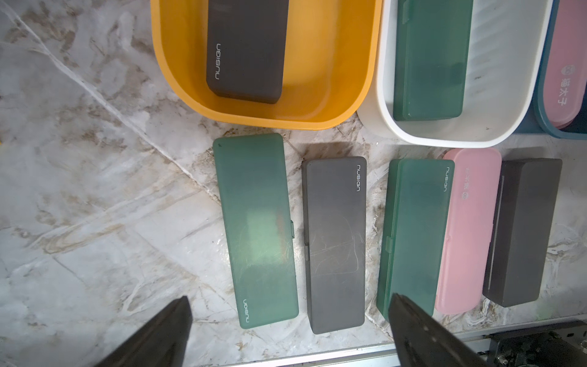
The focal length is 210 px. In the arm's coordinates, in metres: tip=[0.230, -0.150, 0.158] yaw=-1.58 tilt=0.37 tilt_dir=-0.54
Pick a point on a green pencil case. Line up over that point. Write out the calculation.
Green pencil case: pixel (249, 158)
Spot straight below the gripper: (267, 223)
Error right in the image ~ -0.016 m
Error up in the image ~ 0.063 m
Image right, in the arm's axes = (cos(yaw), sin(yaw)) = (cos(-1.58), sin(-1.58)) = (-0.009, -1.000)
Image up, in the arm's axes = (-sin(yaw), cos(yaw)) = (1.000, -0.009)
Move = error right * image right + error up * image up = -0.016 * (-0.009, -1.000) + 0.063 * (1.000, -0.009) = (0.063, 0.015) m
Target = tip + move = (0.230, -0.150) + (0.063, 0.015) = (0.293, -0.135) m
Distance to move = sqrt(0.063**2 + 0.015**2) = 0.065 m
Lined up before the move (within 0.02 m)? 0.065 >= 0.02, so no
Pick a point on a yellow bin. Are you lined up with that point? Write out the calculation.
Yellow bin: pixel (333, 28)
Spot straight below the gripper: (267, 223)
Error right in the image ~ 0.073 m
Error up in the image ~ 0.187 m
Image right, in the arm's axes = (cos(yaw), sin(yaw)) = (cos(-1.58), sin(-1.58)) = (-0.009, -1.000)
Image up, in the arm's axes = (-sin(yaw), cos(yaw)) = (1.000, -0.009)
Move = error right * image right + error up * image up = 0.073 * (-0.009, -1.000) + 0.187 * (1.000, -0.009) = (0.186, -0.075) m
Target = tip + move = (0.230, -0.150) + (0.186, -0.075) = (0.416, -0.225) m
Distance to move = sqrt(0.186**2 + (-0.075)**2) = 0.201 m
Lined up (within 0.02 m)? 0.201 >= 0.02, so no
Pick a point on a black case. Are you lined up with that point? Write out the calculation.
Black case: pixel (529, 180)
Spot straight below the gripper: (267, 223)
Error right in the image ~ 0.333 m
Error up in the image ~ 0.036 m
Image right, in the arm's axes = (cos(yaw), sin(yaw)) = (cos(-1.58), sin(-1.58)) = (-0.009, -1.000)
Image up, in the arm's axes = (-sin(yaw), cos(yaw)) = (1.000, -0.009)
Move = error right * image right + error up * image up = 0.333 * (-0.009, -1.000) + 0.036 * (1.000, -0.009) = (0.033, -0.333) m
Target = tip + move = (0.230, -0.150) + (0.033, -0.333) = (0.263, -0.483) m
Distance to move = sqrt(0.033**2 + (-0.333)**2) = 0.335 m
Lined up (within 0.02 m)? 0.335 >= 0.02, so no
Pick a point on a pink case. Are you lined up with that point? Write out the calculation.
Pink case: pixel (478, 163)
Spot straight below the gripper: (267, 223)
Error right in the image ~ 0.258 m
Error up in the image ~ 0.056 m
Image right, in the arm's axes = (cos(yaw), sin(yaw)) = (cos(-1.58), sin(-1.58)) = (-0.009, -1.000)
Image up, in the arm's axes = (-sin(yaw), cos(yaw)) = (1.000, -0.009)
Move = error right * image right + error up * image up = 0.258 * (-0.009, -1.000) + 0.056 * (1.000, -0.009) = (0.054, -0.259) m
Target = tip + move = (0.230, -0.150) + (0.054, -0.259) = (0.284, -0.409) m
Distance to move = sqrt(0.054**2 + (-0.259)**2) = 0.265 m
Lined up (within 0.02 m)? 0.265 >= 0.02, so no
